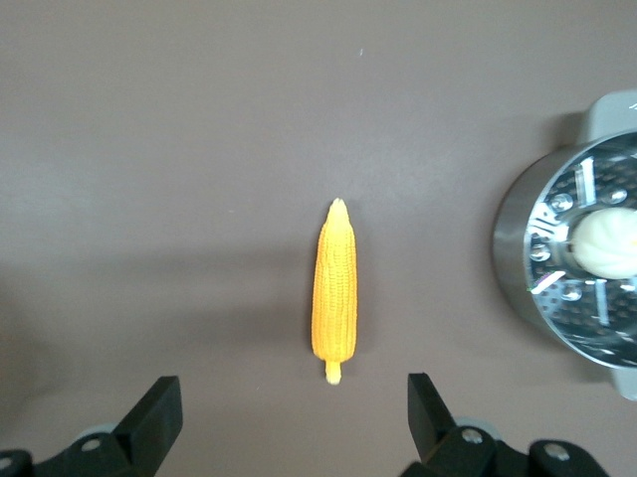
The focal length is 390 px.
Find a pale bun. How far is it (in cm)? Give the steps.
Pixel: (607, 244)
Edge pixels: (603, 209), (603, 277)
Size in pixels = 277 - 209 = 68 px
True size ≈ 7.4 cm
Distance = focal length · true size / size in pixels = 390 · 7.4 / 68 = 42.4 cm
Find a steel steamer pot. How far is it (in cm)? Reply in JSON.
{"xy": [513, 252], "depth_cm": 39.3}
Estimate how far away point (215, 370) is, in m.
0.47
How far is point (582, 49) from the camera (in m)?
0.43
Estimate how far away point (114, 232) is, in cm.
45.7
